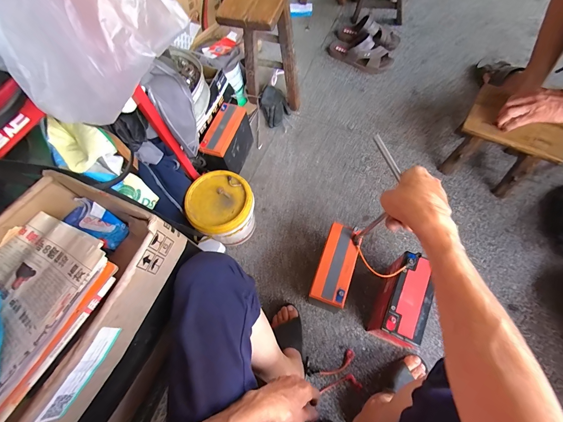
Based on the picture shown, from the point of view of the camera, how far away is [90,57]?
260mm

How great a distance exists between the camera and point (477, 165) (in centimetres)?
88.2

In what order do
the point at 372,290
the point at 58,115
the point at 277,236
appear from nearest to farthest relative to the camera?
the point at 58,115, the point at 372,290, the point at 277,236

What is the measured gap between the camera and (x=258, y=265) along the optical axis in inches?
31.18

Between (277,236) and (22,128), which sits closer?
(22,128)

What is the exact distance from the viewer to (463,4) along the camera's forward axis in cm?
128.8

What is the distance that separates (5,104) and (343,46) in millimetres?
1168

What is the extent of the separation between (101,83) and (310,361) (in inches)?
27.53

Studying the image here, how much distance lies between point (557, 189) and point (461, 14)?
932 millimetres

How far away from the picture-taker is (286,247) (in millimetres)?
812

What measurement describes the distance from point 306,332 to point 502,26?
1485mm

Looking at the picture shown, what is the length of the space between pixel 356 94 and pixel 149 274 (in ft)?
3.25

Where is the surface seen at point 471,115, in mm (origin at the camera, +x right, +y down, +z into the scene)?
(505, -254, 732)

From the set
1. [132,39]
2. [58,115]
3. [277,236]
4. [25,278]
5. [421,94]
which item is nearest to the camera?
[132,39]

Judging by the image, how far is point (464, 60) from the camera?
1105 mm

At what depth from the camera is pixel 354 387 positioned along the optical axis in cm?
66.0

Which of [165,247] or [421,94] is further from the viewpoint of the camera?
[421,94]

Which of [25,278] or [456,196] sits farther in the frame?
[456,196]

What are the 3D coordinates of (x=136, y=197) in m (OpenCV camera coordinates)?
(-0.308, -0.028, 0.588)

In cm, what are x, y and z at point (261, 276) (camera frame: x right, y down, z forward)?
(-5.8, 18.5, 78.2)

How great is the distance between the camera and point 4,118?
347 millimetres

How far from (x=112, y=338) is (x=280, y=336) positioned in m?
0.41

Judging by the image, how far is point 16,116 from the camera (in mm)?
360
